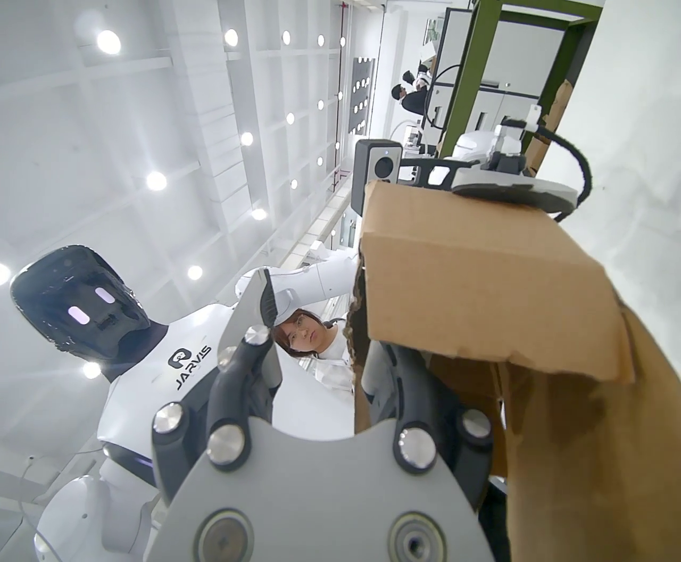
Prompt: Of the surface at [230, 65] and the surface at [135, 138], which is a longer way from the camera?
Response: I think the surface at [230, 65].

Prompt: Of the surface at [60, 266] and the surface at [170, 17], which is a longer way from the camera?
Response: I think the surface at [170, 17].

Prompt: Of the surface at [112, 295] and the surface at [272, 151], which is a longer way from the camera?
Response: I think the surface at [272, 151].

Prompt: Range to the surface at [196, 254] in centimeters? A rough figure will do.
Response: 410 centimeters.

Prompt: Please estimate how far the surface at [170, 17] lies from the surface at [60, 266]. Measure in centimeters. A rough figure will do.
Response: My estimate is 417 centimeters.

Prompt: Between the surface at [135, 138] and the surface at [272, 151], how far is it in centimeters? A rough figure will do.
Response: Straight line: 221 centimeters.

